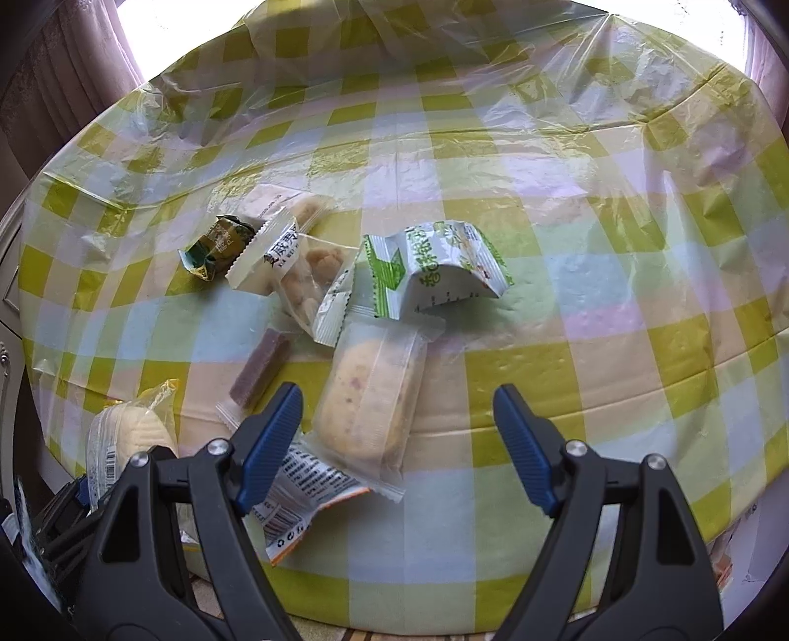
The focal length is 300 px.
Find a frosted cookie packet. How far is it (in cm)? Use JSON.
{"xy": [363, 417], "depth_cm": 11.6}
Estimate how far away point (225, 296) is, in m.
0.18
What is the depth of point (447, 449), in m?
0.12
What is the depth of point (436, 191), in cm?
20.5
